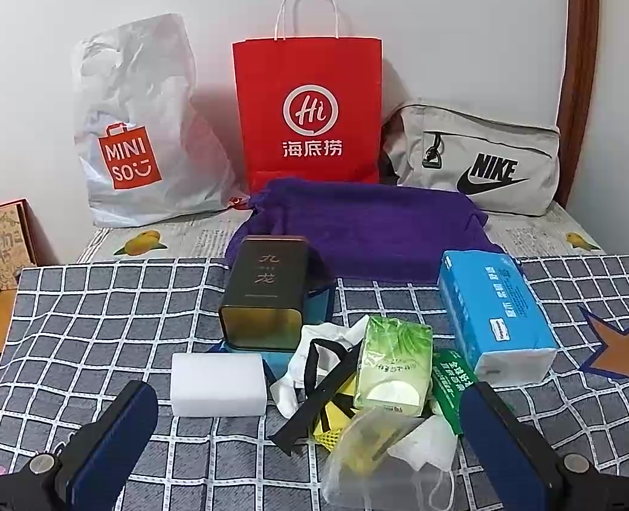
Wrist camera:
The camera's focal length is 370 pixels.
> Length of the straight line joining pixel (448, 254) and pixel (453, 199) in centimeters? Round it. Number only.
21
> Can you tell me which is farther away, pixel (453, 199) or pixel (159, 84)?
pixel (453, 199)
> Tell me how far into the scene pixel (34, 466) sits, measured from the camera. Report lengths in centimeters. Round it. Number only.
5
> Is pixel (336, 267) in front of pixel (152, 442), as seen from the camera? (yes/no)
no
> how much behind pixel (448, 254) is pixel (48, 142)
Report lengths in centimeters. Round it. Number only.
21
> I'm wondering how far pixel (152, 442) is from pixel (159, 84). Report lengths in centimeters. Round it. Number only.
44
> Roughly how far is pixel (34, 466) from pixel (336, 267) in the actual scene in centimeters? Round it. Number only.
40
